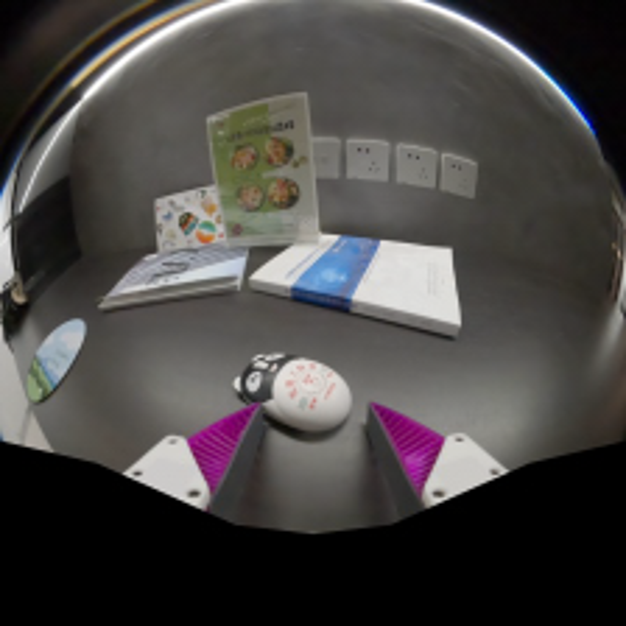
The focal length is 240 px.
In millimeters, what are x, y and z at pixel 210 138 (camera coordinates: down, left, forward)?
(-355, 209, 369)

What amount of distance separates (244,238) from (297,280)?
22.3 centimetres

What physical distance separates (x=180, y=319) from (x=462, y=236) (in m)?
0.589

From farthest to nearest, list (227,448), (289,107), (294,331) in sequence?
(289,107) → (294,331) → (227,448)

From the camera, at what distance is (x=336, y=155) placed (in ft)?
1.399

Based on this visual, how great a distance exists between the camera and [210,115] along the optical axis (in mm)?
387

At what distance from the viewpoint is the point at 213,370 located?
0.782ft

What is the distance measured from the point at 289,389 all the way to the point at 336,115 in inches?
19.95

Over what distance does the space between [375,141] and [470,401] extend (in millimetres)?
481

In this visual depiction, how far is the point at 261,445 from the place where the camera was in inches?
6.75

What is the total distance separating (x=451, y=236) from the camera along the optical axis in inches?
18.84

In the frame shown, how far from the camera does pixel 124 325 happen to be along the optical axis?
0.994ft

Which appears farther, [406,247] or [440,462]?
[406,247]

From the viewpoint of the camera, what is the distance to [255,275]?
36.3cm

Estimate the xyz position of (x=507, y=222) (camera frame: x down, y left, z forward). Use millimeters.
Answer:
(-217, -468, 414)

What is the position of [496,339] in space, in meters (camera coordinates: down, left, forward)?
(0.037, -0.245, 0.258)

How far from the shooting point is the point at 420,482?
69 millimetres

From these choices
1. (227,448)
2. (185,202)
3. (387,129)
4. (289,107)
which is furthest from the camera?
(185,202)

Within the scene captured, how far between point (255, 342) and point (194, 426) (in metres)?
0.122

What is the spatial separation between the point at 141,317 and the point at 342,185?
459mm

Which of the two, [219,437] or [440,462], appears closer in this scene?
[440,462]

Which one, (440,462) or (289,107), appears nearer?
(440,462)

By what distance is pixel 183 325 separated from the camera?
0.990 feet
